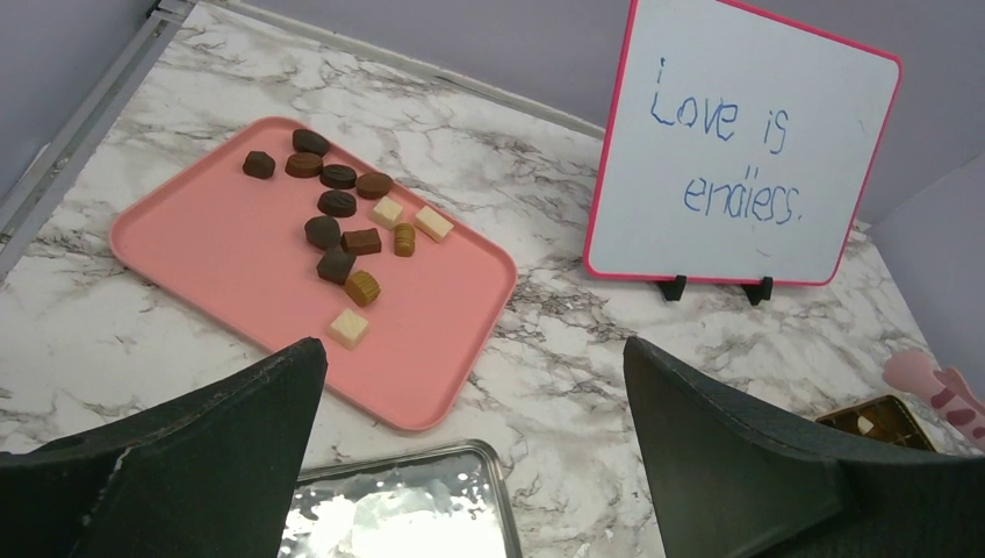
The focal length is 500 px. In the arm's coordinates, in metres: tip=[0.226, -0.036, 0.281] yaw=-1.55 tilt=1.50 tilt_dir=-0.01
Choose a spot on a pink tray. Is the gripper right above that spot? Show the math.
Pink tray: at (207, 237)
Going straight down, the gripper lands at: (347, 519)
Gap right in the image ≈ -0.152 m
Gap up in the image ≈ 0.209 m
Image right, in the arm's axes = (cos(yaw), sin(yaw)) = (cos(-1.55), sin(-1.55)) = (0.021, -1.000)
Image up, in the arm's axes = (-sin(yaw), cos(yaw)) = (1.000, 0.021)
Move = gap right × image right + gap up × image up = -0.152 × (0.021, -1.000) + 0.209 × (1.000, 0.021) = (0.206, 0.156) m
New position = tip + move = (0.226, -0.036) + (0.206, 0.156) = (0.432, 0.120) m
Length of the move = √(0.206² + 0.156²) = 0.258 m
Lined up (within 0.02 m)? 0.258 ≥ 0.02, so no
